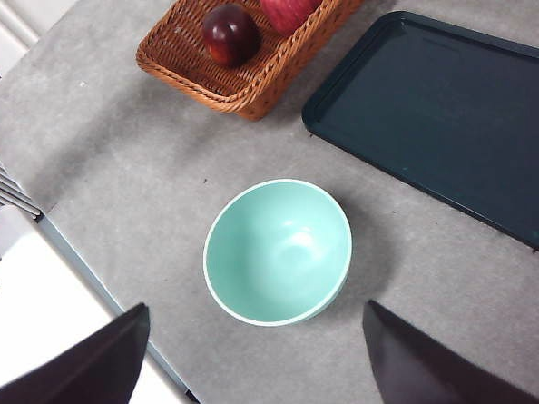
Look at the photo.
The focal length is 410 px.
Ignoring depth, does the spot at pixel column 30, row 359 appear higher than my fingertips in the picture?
no
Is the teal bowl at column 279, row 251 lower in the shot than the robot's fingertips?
no
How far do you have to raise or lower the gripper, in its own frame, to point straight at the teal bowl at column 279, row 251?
down: 91mm
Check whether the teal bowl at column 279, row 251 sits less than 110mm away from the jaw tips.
no
